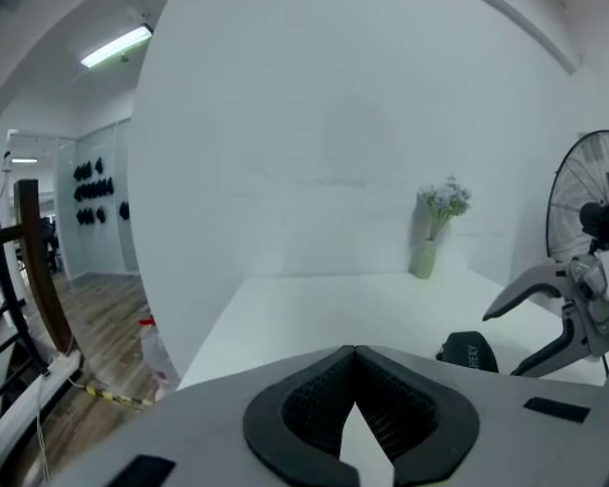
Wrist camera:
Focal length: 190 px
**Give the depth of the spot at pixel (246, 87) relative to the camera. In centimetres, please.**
~49.6 cm

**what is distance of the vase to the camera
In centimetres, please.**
~50.9 cm

